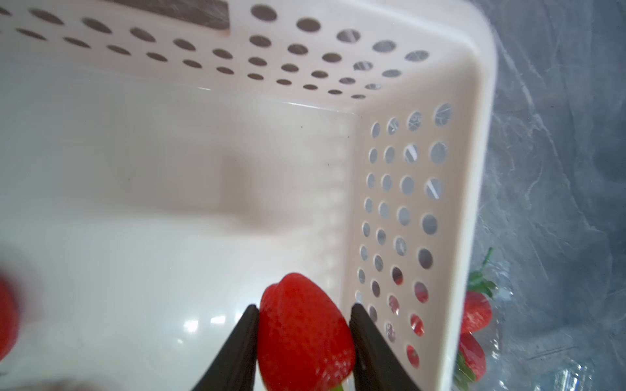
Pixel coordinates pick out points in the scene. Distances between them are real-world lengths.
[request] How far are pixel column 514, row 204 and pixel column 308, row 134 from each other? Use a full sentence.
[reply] The estimated distance from pixel column 308, row 134 to pixel column 514, row 204 is 206 millimetres.
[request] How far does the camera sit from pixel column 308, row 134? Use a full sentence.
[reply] Pixel column 308, row 134 is at a depth of 143 millimetres.
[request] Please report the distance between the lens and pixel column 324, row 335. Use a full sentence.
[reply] Pixel column 324, row 335 sits 83 millimetres from the camera.
